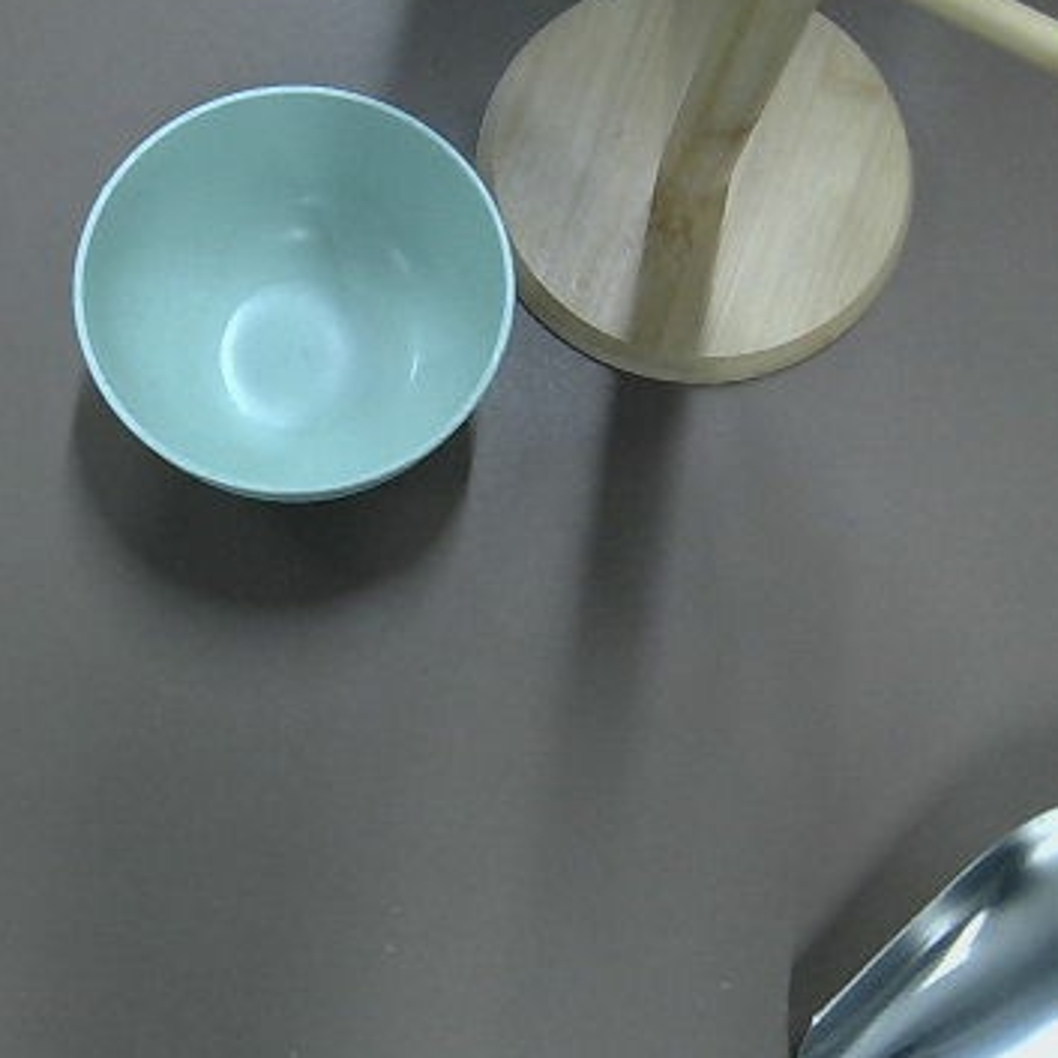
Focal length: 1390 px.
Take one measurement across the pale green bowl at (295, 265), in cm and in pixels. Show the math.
Physical span ≈ 13.2 cm
Edges: (76, 293), (511, 293)
Span in pixels = 511 − 76 = 435 px
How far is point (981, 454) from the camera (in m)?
0.466
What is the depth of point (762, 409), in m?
0.470
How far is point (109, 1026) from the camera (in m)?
0.433
